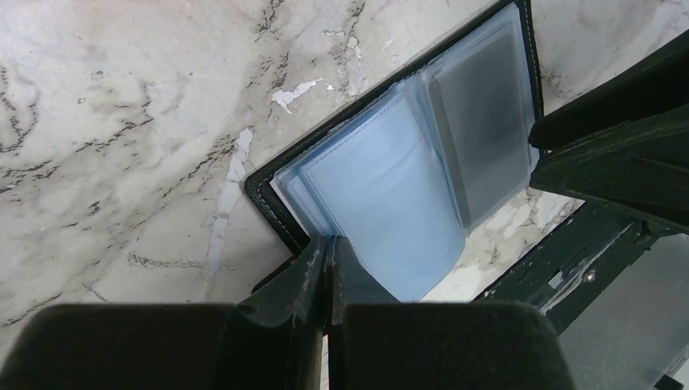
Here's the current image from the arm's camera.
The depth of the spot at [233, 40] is 11.5 cm.
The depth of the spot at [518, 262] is 25.3 cm.
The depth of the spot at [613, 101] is 15.0 cm.
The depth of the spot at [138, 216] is 11.8 cm.
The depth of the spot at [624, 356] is 45.2 cm.
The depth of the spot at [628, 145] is 12.6 cm.
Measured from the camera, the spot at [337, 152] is 13.5 cm away.
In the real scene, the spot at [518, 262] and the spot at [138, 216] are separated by 23.9 cm, point to point.
